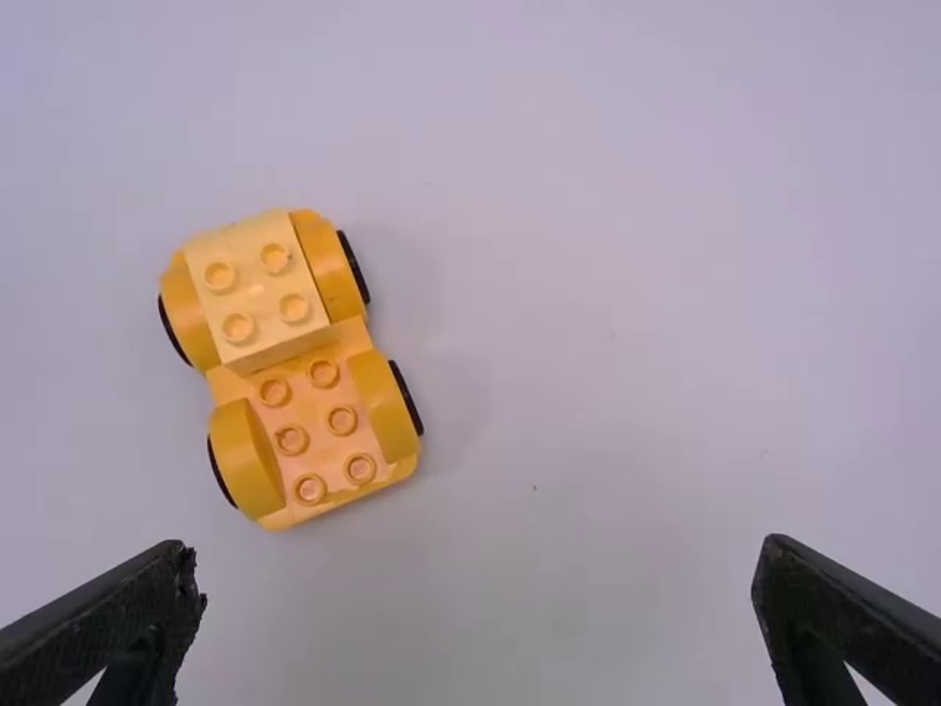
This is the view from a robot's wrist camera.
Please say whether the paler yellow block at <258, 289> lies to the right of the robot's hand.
no
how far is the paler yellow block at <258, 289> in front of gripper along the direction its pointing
approximately 3.3 in
